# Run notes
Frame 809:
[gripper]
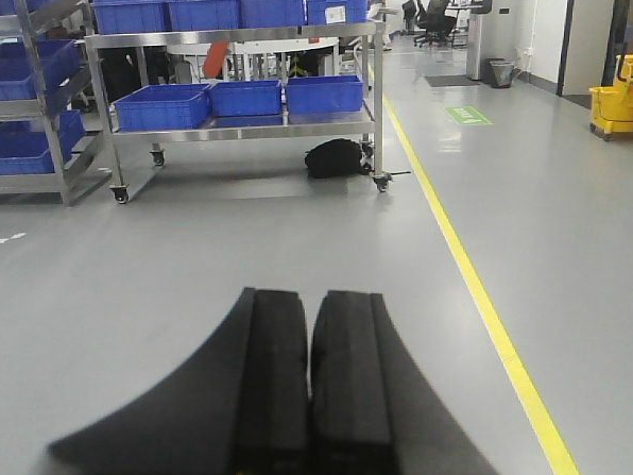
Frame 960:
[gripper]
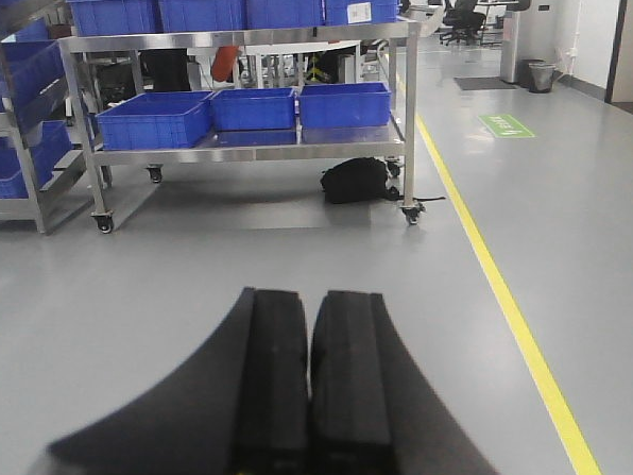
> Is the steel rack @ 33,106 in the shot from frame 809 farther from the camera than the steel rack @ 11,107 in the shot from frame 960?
Yes.
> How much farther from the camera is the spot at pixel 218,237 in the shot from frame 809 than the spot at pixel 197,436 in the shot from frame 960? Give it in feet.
7.4 ft.
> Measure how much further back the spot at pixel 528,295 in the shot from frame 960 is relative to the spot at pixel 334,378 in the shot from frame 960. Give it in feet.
Roughly 5.7 ft.
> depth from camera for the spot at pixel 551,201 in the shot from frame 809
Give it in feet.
Roughly 8.6 ft.
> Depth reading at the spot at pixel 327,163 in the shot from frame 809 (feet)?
Roughly 9.8 ft.
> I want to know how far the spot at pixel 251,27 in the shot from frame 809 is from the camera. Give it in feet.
Roughly 8.4 ft.
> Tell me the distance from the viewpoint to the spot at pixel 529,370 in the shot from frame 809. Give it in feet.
Roughly 4.9 ft.
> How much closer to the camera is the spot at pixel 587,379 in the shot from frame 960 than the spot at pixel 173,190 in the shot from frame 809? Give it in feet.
4.7 ft.
